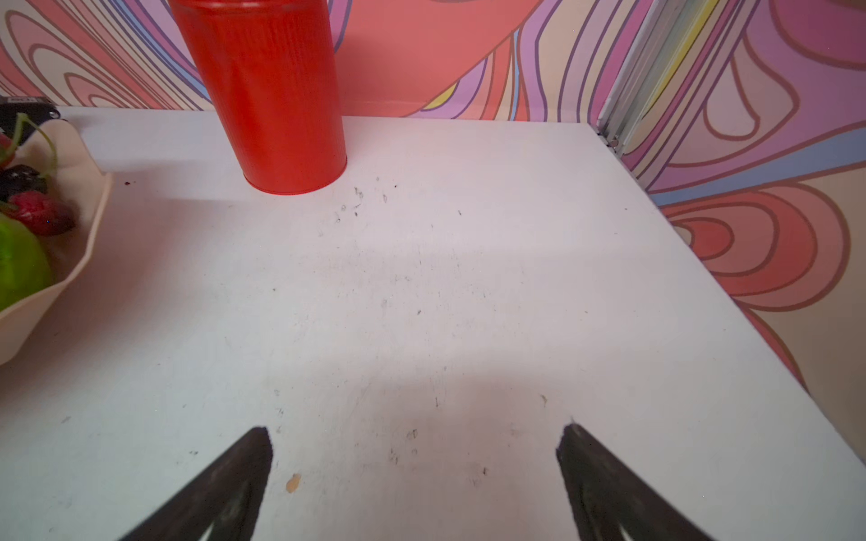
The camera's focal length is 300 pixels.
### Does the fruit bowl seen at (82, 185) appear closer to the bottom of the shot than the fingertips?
No.

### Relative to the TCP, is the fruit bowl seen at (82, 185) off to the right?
no

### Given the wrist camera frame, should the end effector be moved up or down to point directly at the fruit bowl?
Up from the camera's view.

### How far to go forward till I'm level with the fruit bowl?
It's 15.6 centimetres.

